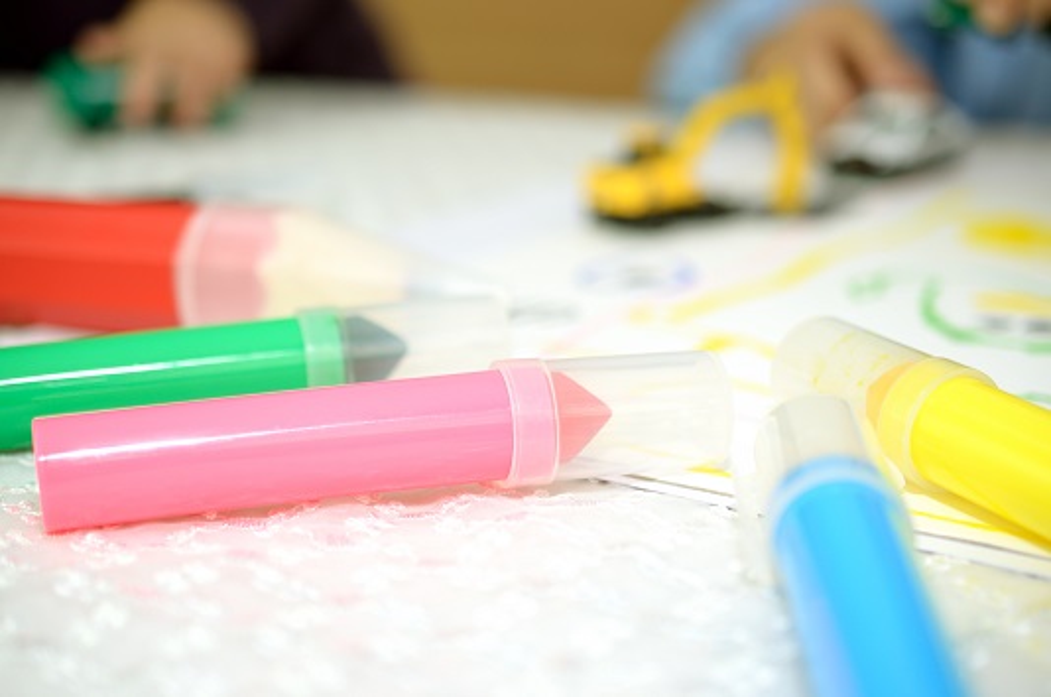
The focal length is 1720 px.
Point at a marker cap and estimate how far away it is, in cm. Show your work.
Location: (617, 414)
Endpoints: (514, 422), (731, 406)
Size in the image = √((731 − 514)² + (422 − 406)²) = 218 px
Real size ≈ 4.2 cm
Depth = focal length × real size / size in the image = 1720 × 4.2 / 218 = 33.1 cm
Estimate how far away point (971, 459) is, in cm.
31.4
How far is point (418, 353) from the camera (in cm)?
34.8
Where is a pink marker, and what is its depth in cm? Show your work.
Location: (382, 436)
Endpoints: (40, 471), (725, 400)
Size in the image = √((725 − 40)² + (471 − 400)²) = 689 px
Real size ≈ 12.8 cm
Depth = focal length × real size / size in the image = 1720 × 12.8 / 689 = 32.0 cm
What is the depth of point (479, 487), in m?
0.328
